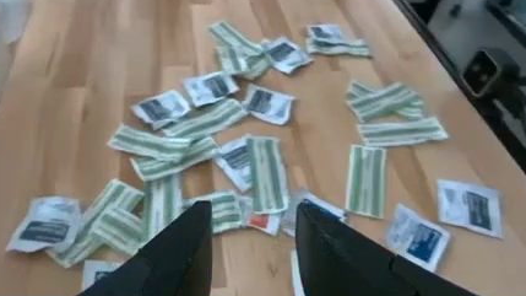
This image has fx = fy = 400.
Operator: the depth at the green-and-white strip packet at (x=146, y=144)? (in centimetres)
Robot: 39.5 cm
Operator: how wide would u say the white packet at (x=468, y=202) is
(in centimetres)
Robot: 5.7 cm
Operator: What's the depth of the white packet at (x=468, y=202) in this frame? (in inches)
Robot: 14.5 in
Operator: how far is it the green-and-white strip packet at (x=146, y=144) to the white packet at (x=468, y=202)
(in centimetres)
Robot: 31.2 cm
